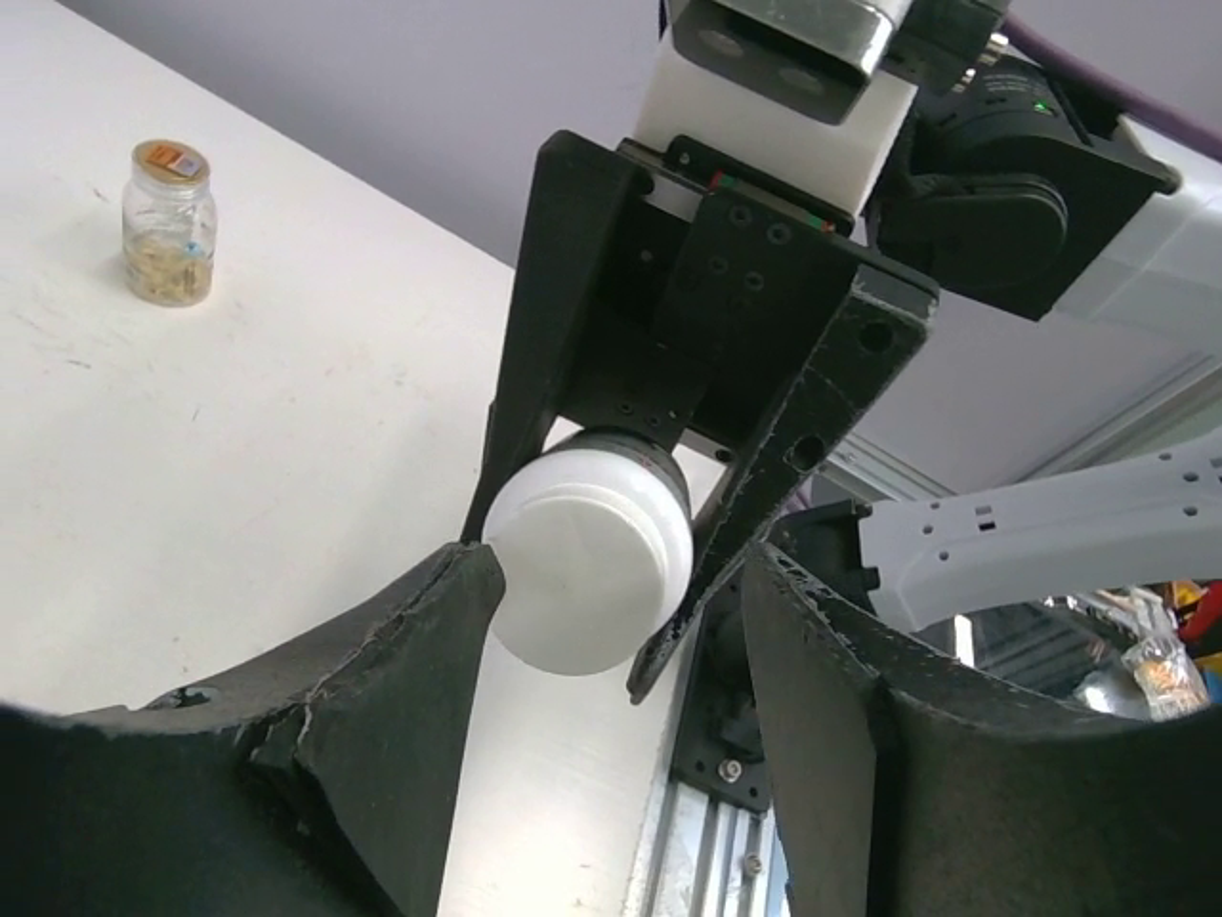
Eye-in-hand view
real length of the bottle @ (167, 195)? 4.0 inches
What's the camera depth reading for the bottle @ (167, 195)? 16.8 inches
